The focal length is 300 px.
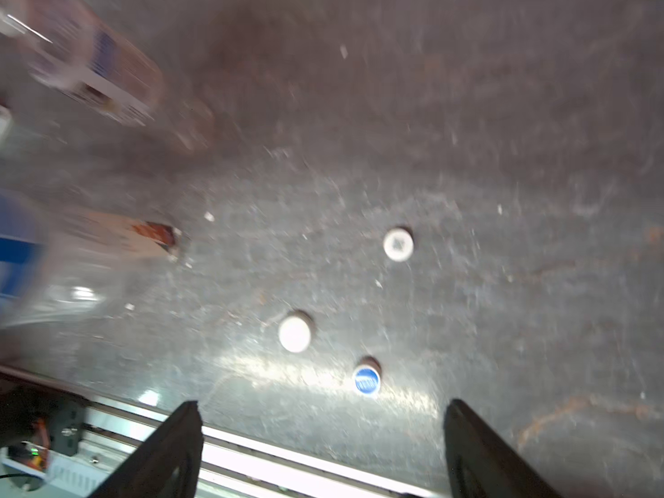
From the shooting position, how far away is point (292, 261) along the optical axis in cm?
35.2

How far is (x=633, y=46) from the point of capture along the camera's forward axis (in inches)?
11.63

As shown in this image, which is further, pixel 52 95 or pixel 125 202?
pixel 52 95

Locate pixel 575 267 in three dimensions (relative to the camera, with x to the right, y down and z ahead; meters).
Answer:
(0.231, 0.017, 0.300)

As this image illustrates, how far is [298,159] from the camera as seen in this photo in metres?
0.353

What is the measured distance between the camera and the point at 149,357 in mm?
385

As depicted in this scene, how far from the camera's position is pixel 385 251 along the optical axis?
1.093 feet

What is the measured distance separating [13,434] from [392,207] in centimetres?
54.9

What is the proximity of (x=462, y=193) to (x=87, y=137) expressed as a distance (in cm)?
49.7

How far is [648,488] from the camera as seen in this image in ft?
0.938

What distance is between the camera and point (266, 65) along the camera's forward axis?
1.194 feet

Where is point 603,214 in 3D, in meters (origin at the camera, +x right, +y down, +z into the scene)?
(0.254, -0.030, 0.297)

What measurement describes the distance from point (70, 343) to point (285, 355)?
317mm

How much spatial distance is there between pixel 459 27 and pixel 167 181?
0.379 metres

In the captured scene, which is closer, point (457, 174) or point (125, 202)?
point (457, 174)

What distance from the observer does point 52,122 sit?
42.5 cm

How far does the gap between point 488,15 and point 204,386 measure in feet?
1.641

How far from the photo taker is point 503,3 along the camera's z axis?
1.040ft

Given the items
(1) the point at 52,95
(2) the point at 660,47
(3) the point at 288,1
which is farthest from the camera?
(1) the point at 52,95

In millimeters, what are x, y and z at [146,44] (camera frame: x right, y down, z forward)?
(-252, -258, 397)

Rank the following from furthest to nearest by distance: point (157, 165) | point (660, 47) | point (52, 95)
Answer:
1. point (52, 95)
2. point (157, 165)
3. point (660, 47)

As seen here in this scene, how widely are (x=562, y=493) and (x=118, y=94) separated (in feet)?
1.701

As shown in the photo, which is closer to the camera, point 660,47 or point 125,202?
point 660,47
